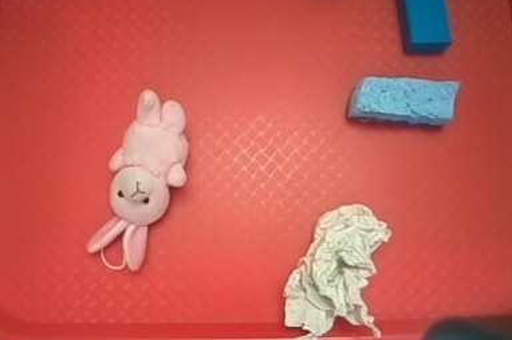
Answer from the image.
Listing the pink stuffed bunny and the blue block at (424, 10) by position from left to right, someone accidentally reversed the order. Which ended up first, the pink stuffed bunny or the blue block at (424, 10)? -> The blue block.
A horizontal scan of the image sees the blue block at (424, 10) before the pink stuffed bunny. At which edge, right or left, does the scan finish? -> Left.
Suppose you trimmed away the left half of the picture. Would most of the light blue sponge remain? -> Yes.
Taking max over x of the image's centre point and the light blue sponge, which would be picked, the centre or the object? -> The object.
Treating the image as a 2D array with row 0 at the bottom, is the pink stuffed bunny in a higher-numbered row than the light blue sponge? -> No.
